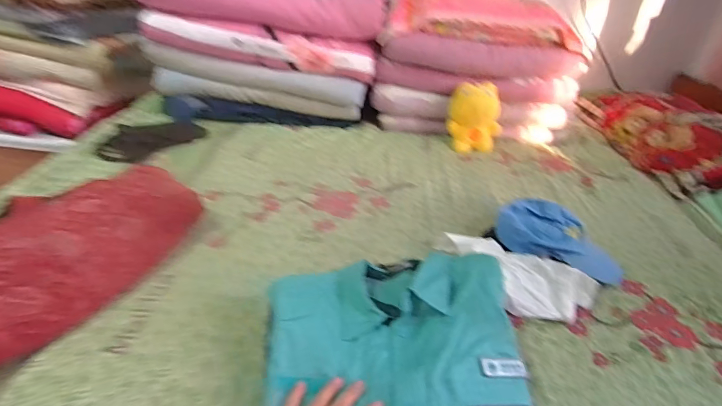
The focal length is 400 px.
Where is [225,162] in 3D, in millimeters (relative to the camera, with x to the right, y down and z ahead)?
(-355, -106, 1106)

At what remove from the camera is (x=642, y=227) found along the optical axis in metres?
0.945

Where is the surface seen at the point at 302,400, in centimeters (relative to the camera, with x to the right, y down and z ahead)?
(-7.2, 24.8, 49.5)

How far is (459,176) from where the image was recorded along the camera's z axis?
3.674 ft

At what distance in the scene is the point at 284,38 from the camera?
1221 mm

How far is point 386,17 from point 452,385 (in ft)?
3.460

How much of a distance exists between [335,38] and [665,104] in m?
1.184

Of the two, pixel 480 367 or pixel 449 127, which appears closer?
pixel 480 367

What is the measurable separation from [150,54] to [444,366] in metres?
1.258

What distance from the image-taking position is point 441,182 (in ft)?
3.516

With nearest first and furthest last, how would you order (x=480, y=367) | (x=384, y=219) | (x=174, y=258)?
1. (x=480, y=367)
2. (x=174, y=258)
3. (x=384, y=219)

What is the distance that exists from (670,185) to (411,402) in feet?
3.630

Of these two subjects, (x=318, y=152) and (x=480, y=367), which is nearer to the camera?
(x=480, y=367)

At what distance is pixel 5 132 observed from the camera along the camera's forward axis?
148.4 cm

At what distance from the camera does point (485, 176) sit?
1.120 metres

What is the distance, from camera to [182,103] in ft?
4.469

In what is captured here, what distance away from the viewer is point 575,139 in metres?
1.345

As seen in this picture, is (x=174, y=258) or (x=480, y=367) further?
(x=174, y=258)

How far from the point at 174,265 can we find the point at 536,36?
1.132 metres

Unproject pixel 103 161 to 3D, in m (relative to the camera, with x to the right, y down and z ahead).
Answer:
(-0.646, -0.101, 1.077)

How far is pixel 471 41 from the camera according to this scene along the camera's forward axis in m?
1.218

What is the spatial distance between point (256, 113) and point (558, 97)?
3.235 ft

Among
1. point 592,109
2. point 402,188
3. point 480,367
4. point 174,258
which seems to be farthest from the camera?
point 592,109
